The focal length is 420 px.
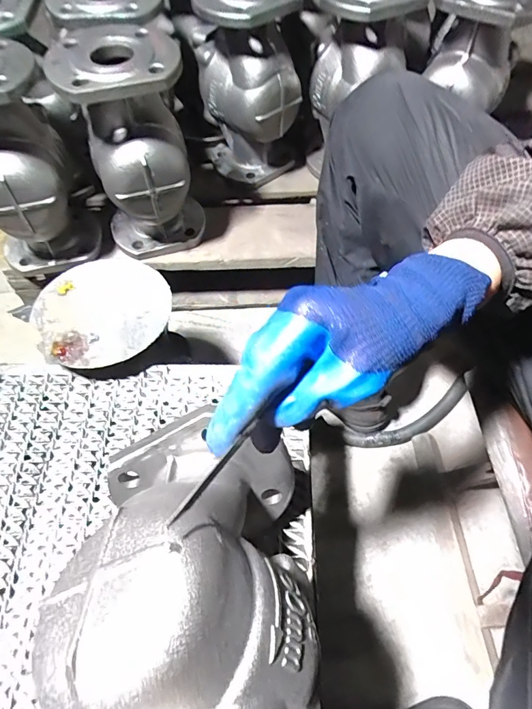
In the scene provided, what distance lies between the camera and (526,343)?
14.81 inches

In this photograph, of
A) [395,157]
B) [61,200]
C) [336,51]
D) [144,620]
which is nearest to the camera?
[144,620]

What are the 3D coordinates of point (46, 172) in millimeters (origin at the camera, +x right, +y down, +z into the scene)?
(-287, -238, 555)

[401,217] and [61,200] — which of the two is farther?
[61,200]

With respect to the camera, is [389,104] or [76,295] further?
[76,295]

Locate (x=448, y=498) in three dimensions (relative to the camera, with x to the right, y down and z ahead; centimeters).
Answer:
(26.2, 20.6, 60.8)

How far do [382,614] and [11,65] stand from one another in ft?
2.692

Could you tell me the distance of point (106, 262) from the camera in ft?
1.862

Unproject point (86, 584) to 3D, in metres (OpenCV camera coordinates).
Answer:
(-0.097, 0.124, 0.229)

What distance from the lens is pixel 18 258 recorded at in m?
0.685

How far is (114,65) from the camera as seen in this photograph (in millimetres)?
473

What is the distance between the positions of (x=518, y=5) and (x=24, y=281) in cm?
83.3

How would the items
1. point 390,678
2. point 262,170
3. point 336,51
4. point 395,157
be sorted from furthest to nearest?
point 262,170 → point 336,51 → point 390,678 → point 395,157

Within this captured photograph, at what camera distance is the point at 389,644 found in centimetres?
54.4

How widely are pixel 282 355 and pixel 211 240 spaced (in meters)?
0.550

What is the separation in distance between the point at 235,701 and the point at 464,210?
1.046 feet

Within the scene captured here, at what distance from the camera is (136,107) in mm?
514

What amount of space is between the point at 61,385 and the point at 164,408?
0.130m

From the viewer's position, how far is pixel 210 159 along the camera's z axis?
833mm

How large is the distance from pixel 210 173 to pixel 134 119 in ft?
0.970

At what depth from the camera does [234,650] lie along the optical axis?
219mm

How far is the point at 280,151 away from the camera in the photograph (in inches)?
31.69
